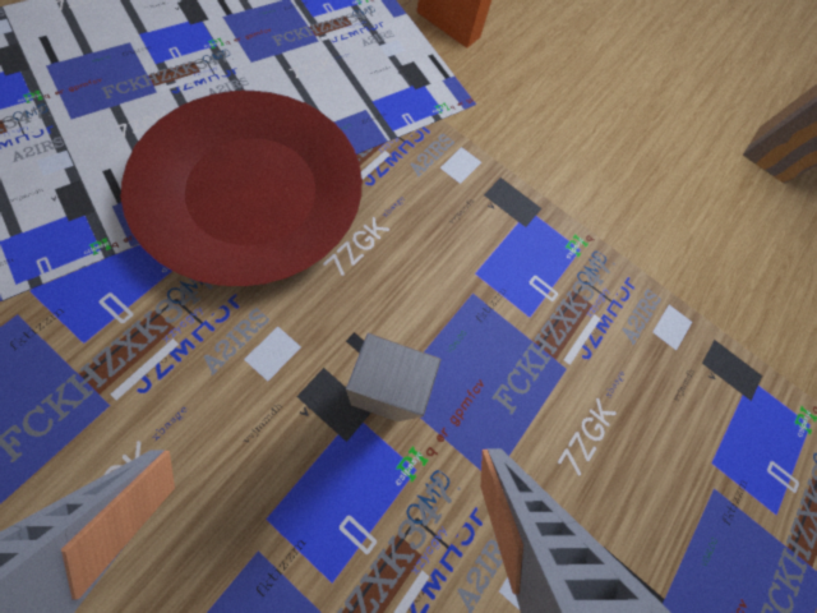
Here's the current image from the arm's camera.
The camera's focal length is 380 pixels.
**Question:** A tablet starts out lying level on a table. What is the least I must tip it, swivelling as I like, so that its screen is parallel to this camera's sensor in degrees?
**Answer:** ~19°

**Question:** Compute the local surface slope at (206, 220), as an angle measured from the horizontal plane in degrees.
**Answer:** ~0°

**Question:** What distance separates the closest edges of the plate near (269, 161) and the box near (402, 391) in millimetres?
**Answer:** ~89 millimeters

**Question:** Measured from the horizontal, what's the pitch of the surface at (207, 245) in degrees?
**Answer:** ~22°

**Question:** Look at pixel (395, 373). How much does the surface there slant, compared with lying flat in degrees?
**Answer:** ~0°

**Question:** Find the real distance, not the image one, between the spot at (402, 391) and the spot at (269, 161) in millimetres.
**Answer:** ~263 millimeters

